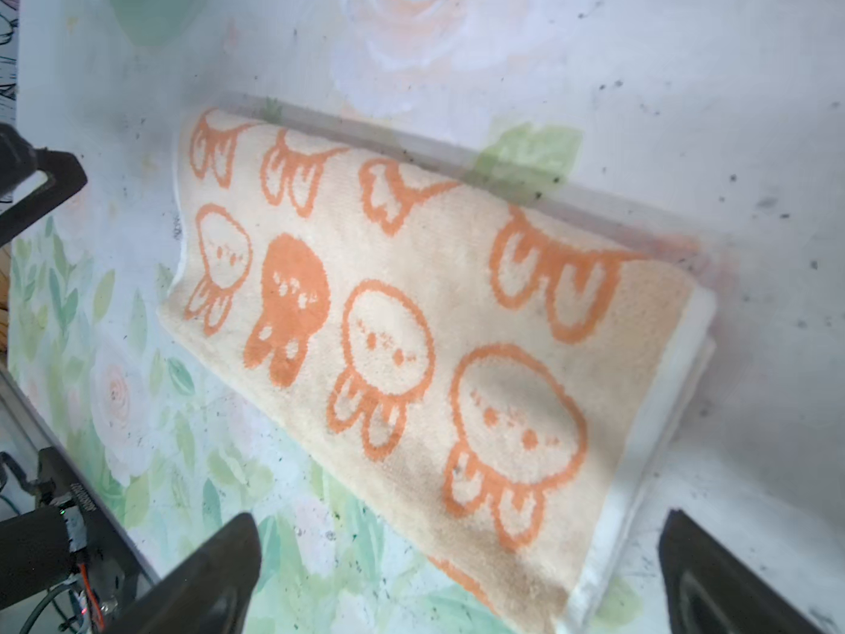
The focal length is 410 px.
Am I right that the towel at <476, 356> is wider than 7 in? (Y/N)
N.
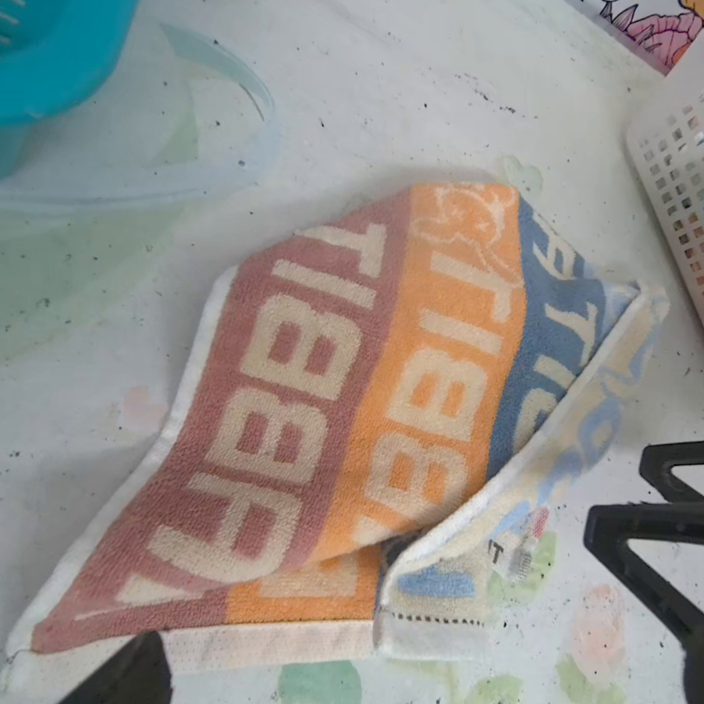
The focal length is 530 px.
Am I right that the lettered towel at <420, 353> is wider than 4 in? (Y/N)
Y.
